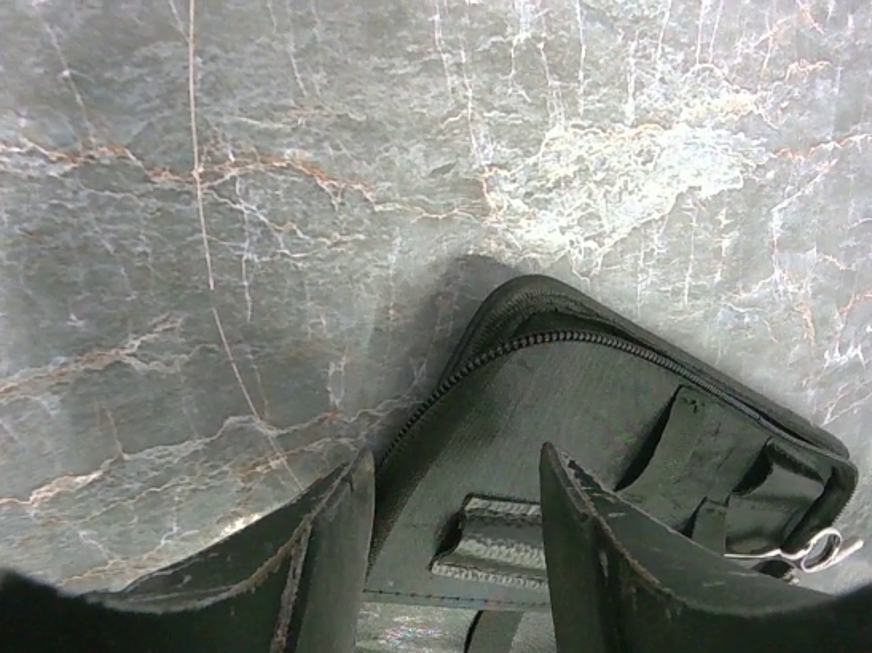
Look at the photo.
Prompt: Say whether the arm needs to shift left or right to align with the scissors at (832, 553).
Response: right

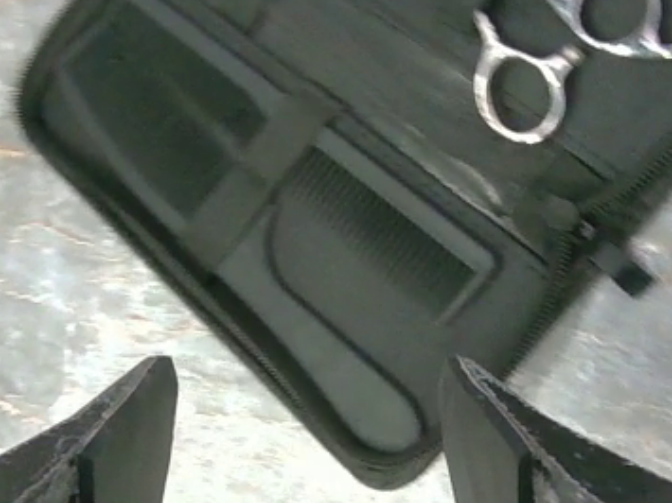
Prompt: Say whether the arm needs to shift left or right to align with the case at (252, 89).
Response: left

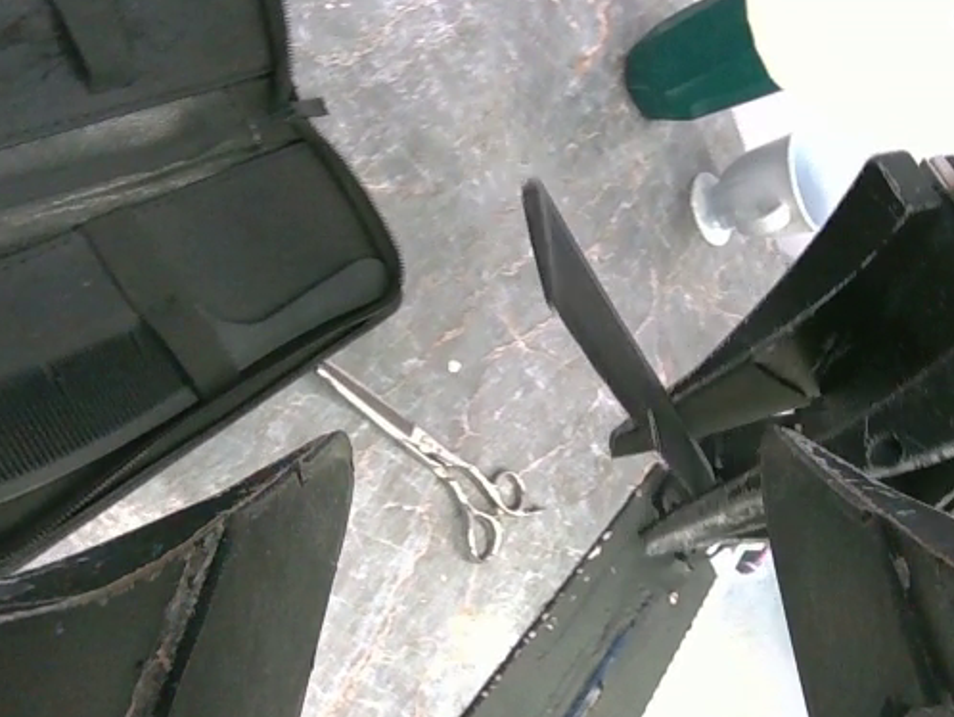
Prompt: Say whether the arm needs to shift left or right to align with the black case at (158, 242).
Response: left

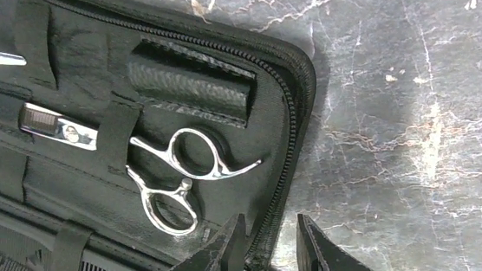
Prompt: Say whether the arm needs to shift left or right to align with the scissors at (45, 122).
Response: left

